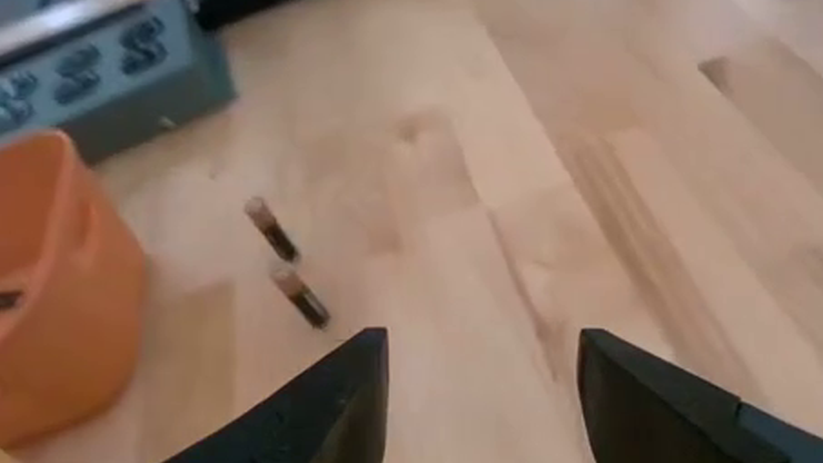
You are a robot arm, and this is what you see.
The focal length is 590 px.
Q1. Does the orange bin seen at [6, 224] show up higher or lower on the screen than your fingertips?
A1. higher

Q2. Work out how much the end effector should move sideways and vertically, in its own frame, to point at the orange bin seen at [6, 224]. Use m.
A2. 0.258 to the left / 0.043 down

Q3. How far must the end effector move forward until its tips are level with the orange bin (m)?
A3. 0.218

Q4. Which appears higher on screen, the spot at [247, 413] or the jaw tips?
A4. the jaw tips

